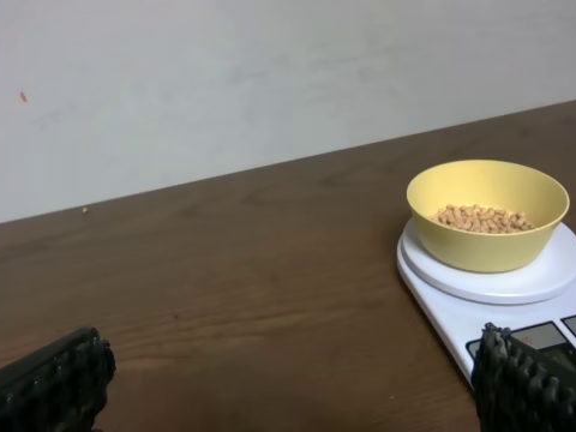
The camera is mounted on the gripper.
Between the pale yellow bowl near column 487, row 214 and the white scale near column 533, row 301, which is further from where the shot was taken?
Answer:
The pale yellow bowl
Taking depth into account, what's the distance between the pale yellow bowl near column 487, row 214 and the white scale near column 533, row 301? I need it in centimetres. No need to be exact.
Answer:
9 centimeters
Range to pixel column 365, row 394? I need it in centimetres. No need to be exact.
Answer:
27 centimeters
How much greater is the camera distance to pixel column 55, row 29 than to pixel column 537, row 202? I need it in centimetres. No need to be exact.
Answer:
16 centimeters
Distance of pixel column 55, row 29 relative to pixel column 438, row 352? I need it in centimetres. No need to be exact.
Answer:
55 centimeters
